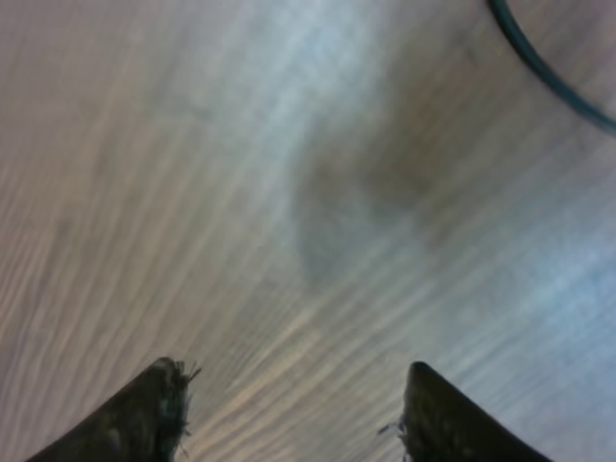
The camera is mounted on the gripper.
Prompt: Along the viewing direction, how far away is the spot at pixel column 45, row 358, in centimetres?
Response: 23.6 centimetres

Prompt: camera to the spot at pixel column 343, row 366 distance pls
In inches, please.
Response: 7.9 inches

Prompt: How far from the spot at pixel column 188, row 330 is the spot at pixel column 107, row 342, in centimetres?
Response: 5.1 centimetres

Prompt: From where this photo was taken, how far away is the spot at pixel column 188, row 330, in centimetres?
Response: 20.9 centimetres

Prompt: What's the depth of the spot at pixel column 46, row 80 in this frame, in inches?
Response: 6.7 inches

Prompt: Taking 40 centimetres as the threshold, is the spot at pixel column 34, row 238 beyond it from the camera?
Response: no

